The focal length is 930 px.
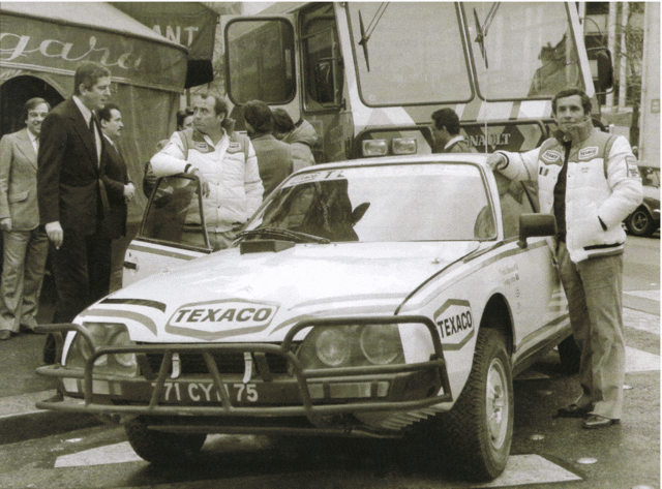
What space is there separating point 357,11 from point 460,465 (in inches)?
240

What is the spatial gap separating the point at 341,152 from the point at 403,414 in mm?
5728

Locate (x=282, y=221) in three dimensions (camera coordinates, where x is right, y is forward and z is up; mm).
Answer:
(-274, 5324, 130)

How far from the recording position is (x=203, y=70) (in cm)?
1295

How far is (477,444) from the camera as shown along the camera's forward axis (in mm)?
3951

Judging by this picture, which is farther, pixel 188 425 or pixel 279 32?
pixel 279 32

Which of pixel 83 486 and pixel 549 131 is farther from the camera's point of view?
pixel 549 131

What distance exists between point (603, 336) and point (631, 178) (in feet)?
2.99

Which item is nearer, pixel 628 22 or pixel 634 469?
pixel 634 469

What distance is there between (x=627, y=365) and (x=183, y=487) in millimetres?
3884

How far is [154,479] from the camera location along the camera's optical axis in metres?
4.52

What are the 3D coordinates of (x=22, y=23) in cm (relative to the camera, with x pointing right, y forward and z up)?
(-302, 914, 217)

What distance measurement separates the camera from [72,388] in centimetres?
396

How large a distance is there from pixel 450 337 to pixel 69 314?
125 inches

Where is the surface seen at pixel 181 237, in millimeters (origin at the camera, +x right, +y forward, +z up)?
(-890, 5555, 43)

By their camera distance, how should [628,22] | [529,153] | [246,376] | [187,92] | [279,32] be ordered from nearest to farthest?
[246,376] < [529,153] < [279,32] < [187,92] < [628,22]

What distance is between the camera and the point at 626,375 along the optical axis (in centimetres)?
659

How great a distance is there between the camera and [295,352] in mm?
3604

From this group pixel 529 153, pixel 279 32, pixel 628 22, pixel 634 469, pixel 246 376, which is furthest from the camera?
pixel 628 22

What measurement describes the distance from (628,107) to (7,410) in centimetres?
3858

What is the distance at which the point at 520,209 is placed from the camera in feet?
18.6

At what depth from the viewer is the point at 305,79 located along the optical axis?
9883 millimetres

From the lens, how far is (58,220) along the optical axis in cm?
584
